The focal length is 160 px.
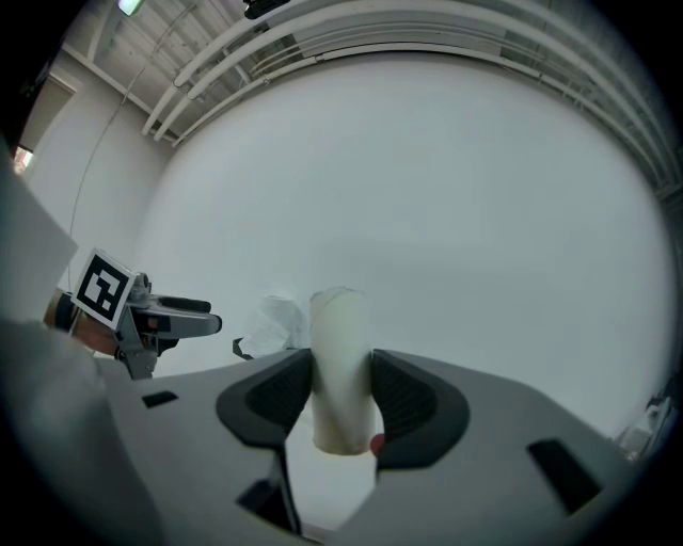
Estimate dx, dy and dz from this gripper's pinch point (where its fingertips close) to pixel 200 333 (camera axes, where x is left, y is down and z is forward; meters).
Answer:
(0.164, 0.025, 0.043)

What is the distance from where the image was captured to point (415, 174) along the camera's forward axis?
0.975 feet

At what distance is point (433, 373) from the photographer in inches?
2.34

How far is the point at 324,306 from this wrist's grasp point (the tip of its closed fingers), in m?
0.027

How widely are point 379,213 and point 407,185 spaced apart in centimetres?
9.0

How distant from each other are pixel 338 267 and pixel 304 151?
0.357 metres

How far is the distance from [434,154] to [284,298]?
471 millimetres

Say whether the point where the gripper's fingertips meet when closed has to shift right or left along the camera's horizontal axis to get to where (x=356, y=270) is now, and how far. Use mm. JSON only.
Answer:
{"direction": "right", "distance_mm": 36}

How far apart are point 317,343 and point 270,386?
0.150 feet

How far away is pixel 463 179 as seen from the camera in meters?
0.268

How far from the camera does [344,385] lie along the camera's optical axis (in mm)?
93

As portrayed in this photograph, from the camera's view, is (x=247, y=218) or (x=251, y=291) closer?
(x=251, y=291)

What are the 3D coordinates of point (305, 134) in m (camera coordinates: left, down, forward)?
(0.112, -0.421, 0.413)

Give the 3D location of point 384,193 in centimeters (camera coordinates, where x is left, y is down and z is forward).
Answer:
(-8.9, -15.6, 30.8)

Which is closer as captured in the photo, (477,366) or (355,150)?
(477,366)

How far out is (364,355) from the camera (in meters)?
0.102

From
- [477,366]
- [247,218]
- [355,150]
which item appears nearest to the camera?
[477,366]

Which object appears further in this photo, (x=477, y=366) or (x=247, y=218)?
(x=247, y=218)

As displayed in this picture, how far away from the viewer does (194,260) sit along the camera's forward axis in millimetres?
455

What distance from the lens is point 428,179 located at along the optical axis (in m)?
0.288

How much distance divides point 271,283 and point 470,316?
1.309ft

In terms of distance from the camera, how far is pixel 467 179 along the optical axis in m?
0.265

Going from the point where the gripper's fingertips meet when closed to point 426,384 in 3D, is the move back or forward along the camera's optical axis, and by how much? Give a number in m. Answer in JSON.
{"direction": "back", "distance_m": 0.054}

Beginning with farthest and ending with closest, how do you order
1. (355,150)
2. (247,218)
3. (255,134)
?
(255,134), (247,218), (355,150)

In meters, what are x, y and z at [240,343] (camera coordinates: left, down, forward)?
(0.180, 0.135, 0.245)

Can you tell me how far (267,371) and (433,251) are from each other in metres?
0.294

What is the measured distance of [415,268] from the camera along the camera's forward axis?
0.269 meters
